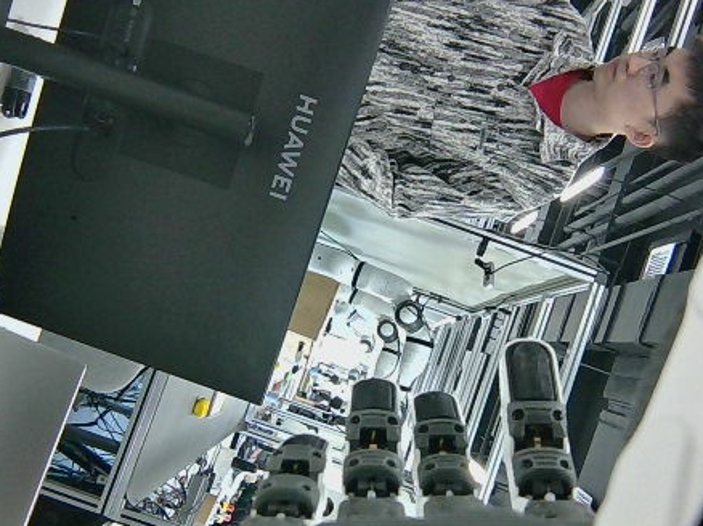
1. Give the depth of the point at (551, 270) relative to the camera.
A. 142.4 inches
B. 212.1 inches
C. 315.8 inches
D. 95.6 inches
D
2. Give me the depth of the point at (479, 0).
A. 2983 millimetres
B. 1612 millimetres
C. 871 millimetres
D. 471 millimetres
B
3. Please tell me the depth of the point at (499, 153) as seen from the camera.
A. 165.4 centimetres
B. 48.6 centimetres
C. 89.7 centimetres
A
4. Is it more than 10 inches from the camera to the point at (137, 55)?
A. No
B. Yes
B
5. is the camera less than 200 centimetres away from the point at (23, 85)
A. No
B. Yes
B
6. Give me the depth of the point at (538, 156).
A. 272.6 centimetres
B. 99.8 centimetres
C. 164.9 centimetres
C
